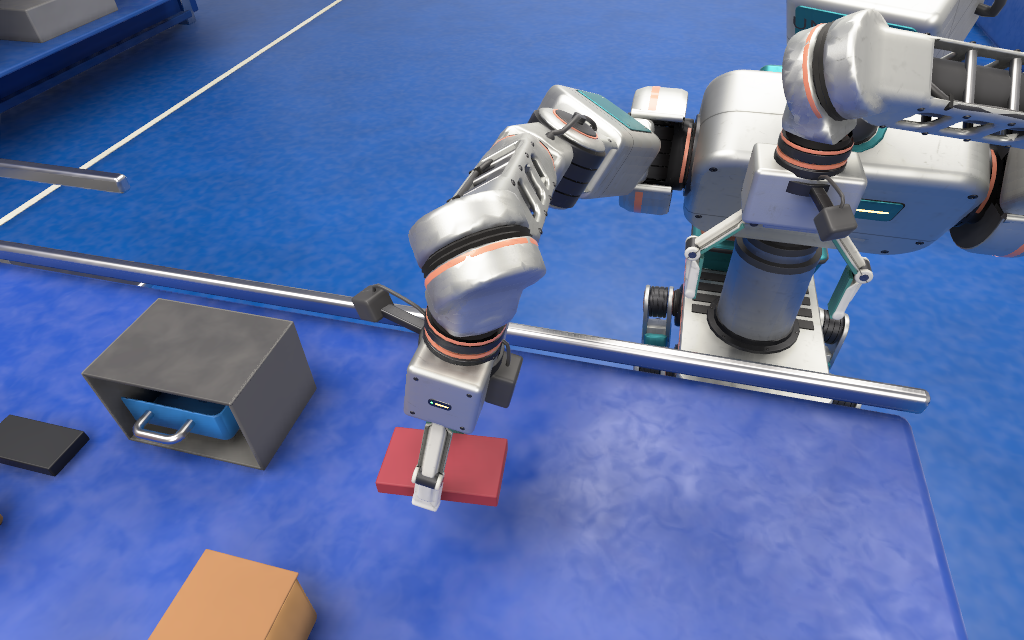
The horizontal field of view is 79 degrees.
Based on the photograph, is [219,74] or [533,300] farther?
[219,74]

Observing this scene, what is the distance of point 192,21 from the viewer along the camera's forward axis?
4.76 m

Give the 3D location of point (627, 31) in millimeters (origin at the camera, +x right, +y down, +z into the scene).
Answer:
(833, -2082, 4456)

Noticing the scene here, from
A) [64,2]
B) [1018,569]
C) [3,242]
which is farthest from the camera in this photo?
[64,2]

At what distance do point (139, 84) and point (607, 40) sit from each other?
3.08m

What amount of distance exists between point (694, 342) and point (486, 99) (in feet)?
8.90

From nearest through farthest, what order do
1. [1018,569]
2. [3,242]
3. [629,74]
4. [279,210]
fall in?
1. [3,242]
2. [1018,569]
3. [279,210]
4. [629,74]

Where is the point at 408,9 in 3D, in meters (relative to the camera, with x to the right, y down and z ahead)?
(-0.827, -2.480, 4.932)

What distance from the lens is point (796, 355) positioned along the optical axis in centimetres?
130.3

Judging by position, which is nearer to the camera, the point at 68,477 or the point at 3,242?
the point at 68,477

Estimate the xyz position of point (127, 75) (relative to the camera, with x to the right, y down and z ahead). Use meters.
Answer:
(-2.495, -1.587, 4.008)

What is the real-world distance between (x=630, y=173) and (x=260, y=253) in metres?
2.05

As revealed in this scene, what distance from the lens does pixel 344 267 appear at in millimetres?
2466

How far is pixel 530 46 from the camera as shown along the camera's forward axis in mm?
4267

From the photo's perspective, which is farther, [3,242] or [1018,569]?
[1018,569]

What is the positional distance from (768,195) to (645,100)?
1.422 ft

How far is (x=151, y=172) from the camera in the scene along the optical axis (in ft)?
10.04

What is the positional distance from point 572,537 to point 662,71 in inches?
148.82

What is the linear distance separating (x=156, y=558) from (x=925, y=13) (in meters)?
1.01

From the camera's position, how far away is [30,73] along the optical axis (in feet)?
12.00

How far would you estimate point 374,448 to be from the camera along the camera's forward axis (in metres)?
0.79

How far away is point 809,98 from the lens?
0.52 meters

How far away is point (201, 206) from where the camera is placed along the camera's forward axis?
2.82m
